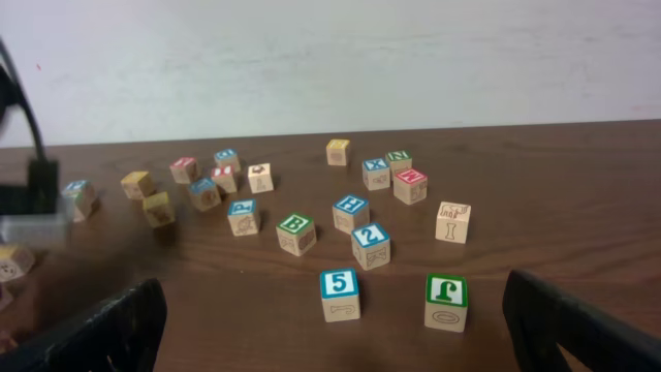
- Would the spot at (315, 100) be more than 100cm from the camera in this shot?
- no
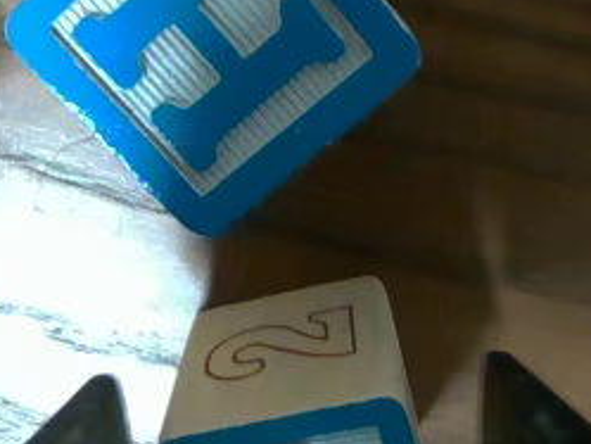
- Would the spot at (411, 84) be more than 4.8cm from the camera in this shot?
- yes
